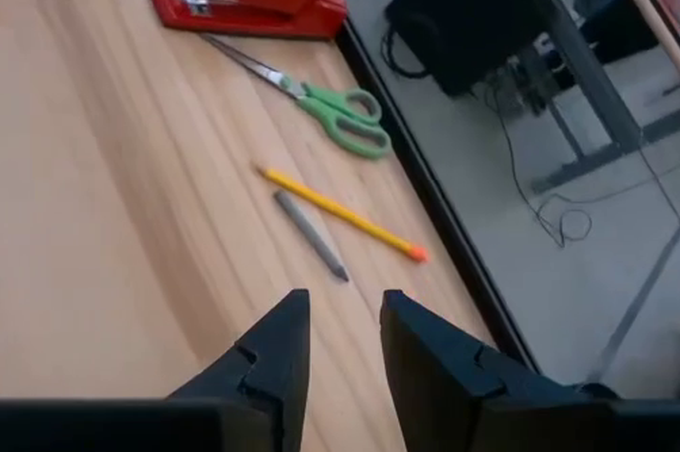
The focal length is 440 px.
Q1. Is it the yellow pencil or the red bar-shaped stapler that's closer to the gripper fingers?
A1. the yellow pencil

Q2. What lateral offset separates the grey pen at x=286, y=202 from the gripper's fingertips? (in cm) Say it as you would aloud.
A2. left by three centimetres

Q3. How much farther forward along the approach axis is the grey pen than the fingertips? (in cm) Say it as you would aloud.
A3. twenty-three centimetres

